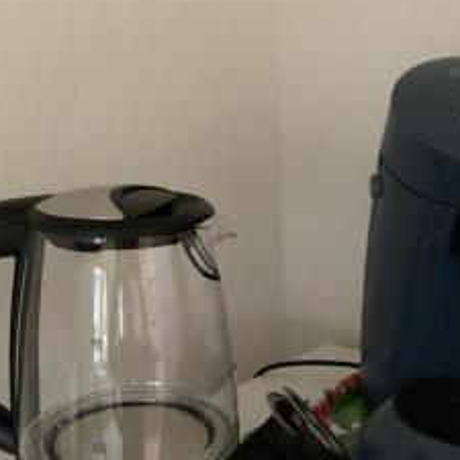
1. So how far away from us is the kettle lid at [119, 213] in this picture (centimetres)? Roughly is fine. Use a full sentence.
The kettle lid at [119, 213] has a depth from the camera of 94 centimetres.
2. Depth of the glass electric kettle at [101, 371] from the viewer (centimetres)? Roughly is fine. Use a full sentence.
From where the picture was taken, the glass electric kettle at [101, 371] is about 104 centimetres away.
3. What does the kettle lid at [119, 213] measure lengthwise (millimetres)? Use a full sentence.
The longest side of the kettle lid at [119, 213] is approximately 124 millimetres.
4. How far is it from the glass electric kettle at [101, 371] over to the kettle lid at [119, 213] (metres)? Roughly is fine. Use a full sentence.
The segment joining the glass electric kettle at [101, 371] and the kettle lid at [119, 213] has a length of 0.15 metres.
